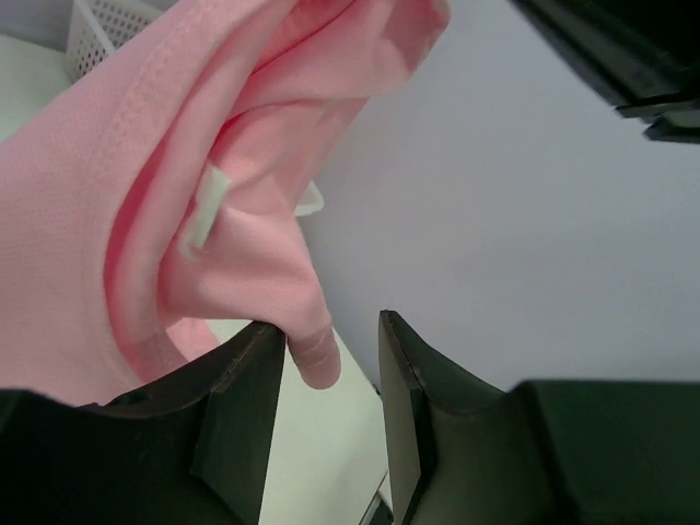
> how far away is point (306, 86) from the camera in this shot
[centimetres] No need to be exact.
Around 13 centimetres.
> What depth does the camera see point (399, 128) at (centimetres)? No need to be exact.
64 centimetres or so.
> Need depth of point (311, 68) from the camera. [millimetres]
It's about 124 millimetres away.
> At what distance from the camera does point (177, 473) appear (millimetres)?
Close to 60 millimetres.
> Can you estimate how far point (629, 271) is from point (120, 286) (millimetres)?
~602 millimetres
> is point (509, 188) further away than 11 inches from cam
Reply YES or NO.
YES.
